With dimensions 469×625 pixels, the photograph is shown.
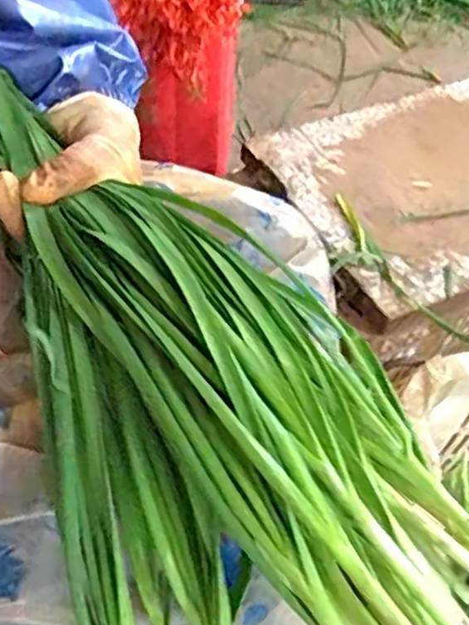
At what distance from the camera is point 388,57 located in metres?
1.429

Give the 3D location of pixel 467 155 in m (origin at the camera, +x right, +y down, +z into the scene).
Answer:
(0.275, -0.186, 0.837)

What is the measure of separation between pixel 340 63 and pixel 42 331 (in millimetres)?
1238

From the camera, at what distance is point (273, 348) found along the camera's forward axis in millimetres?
278

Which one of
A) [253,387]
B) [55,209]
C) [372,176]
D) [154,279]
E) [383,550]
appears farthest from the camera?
[372,176]

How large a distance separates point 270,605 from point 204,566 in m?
0.094

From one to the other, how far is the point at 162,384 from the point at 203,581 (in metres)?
0.086

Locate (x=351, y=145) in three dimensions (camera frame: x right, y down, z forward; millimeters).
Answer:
(136, -202, 829)

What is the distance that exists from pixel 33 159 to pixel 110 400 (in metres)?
0.160

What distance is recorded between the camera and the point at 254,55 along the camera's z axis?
1401 millimetres

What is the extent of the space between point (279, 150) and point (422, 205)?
0.583 feet

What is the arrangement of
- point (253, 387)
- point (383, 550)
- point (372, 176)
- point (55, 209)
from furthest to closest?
1. point (372, 176)
2. point (55, 209)
3. point (253, 387)
4. point (383, 550)

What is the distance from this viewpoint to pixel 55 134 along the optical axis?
375 mm

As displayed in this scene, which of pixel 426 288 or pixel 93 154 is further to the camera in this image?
pixel 426 288

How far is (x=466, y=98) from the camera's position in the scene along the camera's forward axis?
908 mm

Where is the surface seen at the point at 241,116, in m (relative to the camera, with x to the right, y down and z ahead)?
(0.003, -0.377, 1.281)

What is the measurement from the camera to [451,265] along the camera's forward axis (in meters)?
0.709

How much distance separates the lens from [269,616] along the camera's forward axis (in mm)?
332

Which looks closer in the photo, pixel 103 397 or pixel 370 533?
pixel 370 533

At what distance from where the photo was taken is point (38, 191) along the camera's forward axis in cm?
33.3

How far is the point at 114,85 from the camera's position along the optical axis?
0.394 m

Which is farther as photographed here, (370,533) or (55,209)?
(55,209)

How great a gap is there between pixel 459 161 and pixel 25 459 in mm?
683
